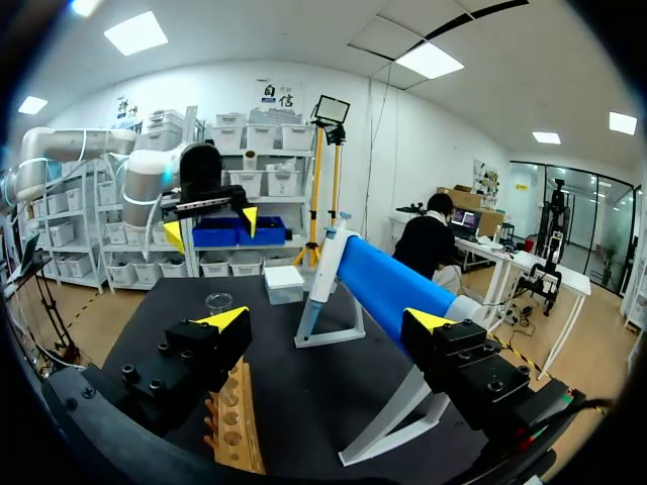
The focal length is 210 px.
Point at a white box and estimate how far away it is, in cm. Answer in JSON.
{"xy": [284, 282], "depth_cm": 59.0}
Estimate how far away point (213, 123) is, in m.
1.862
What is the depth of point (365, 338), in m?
0.454
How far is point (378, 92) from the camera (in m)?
2.368
